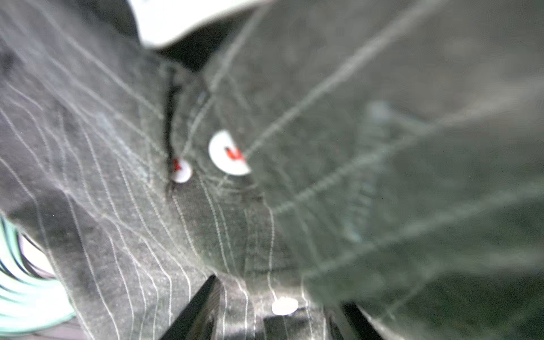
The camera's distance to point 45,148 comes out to 9.0 cm.
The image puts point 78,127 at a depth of 8.5 cm.
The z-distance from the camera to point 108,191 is 9.6 cm.
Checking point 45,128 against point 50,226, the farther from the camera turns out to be point 50,226.
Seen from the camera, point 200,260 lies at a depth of 10.5 cm.
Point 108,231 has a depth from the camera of 12.3 cm.
